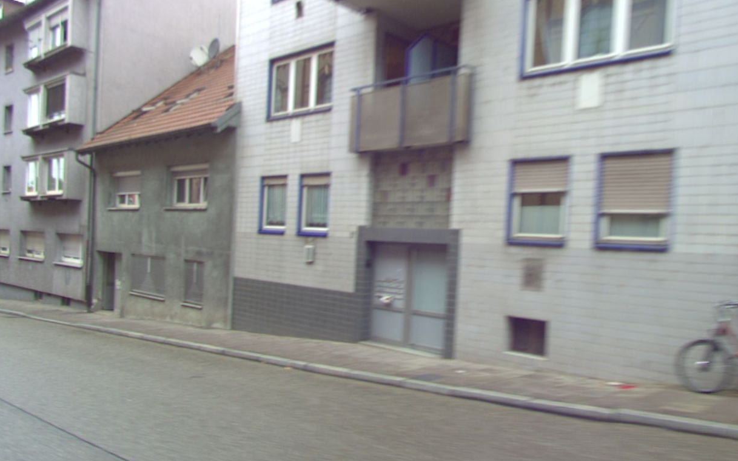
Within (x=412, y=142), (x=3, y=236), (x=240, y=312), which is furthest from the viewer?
(x=3, y=236)

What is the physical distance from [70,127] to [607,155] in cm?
2091

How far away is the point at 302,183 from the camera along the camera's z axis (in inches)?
545

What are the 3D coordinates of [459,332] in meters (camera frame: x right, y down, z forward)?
(1.57, 1.71, 10.29)

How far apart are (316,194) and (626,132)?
282 inches

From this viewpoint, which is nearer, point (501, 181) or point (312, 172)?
point (501, 181)

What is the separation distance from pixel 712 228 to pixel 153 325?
50.3 feet

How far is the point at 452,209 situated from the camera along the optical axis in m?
10.6

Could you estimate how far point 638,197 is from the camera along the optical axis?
27.0ft

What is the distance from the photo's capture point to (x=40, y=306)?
26655 mm

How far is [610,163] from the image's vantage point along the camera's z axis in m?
8.54

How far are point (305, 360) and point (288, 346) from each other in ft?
6.05

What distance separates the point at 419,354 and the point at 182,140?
10.2m

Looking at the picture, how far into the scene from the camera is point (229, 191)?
16.0 m

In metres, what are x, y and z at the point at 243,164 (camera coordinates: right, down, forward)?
(-3.09, -1.58, 15.61)

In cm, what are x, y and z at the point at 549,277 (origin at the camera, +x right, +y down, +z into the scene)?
(279, 71, 910)

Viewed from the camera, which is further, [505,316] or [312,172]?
[312,172]

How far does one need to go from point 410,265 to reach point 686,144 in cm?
548

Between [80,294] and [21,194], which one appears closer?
[80,294]

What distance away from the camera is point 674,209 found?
7.77m

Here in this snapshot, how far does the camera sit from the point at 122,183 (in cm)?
2149

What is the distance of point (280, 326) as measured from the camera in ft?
46.6

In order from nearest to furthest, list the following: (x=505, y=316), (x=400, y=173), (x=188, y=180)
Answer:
(x=505, y=316) < (x=400, y=173) < (x=188, y=180)
